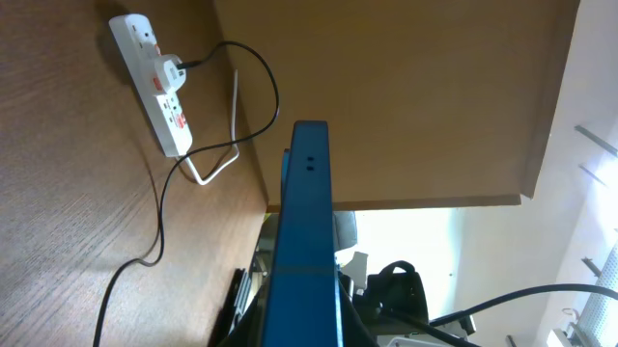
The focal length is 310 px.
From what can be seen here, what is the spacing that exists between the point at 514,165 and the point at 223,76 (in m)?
0.819

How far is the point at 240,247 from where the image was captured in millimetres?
765

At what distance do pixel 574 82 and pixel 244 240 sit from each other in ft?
9.237

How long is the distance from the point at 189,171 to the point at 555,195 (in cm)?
333.8

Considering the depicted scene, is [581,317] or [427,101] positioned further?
[581,317]

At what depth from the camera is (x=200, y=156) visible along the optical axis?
0.606 m

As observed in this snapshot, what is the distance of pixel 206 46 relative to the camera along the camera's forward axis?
67.8 centimetres

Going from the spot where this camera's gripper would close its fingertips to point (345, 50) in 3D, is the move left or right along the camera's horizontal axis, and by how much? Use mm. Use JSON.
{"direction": "right", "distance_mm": 86}

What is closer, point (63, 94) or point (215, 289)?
point (63, 94)

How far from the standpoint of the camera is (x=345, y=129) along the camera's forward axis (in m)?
0.875

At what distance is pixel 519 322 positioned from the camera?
3.490 metres

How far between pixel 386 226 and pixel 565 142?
169.4 cm

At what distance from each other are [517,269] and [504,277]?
0.157m

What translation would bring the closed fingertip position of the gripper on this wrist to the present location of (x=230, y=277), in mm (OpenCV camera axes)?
(-174, 193, 591)

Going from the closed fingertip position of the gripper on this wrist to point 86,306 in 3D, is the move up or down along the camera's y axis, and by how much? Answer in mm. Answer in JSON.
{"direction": "down", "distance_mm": 107}

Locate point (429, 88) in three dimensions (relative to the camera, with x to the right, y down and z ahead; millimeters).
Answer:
(298, -215, 783)

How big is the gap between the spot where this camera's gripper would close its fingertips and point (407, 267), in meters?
0.243

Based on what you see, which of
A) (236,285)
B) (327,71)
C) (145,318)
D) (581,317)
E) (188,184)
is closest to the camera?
(145,318)

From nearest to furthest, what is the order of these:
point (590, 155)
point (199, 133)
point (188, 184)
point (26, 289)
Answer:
point (26, 289), point (188, 184), point (199, 133), point (590, 155)

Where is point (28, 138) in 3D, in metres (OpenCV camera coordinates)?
(-0.261, -0.033, 0.288)

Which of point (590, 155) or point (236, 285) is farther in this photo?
point (590, 155)

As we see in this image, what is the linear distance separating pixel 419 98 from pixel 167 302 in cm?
71.0

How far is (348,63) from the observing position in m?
0.773

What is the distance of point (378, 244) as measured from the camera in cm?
338.4

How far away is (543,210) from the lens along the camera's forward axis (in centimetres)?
291.6

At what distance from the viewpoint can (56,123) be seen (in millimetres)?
316

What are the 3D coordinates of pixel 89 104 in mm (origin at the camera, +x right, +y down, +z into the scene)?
(-255, -80, 358)
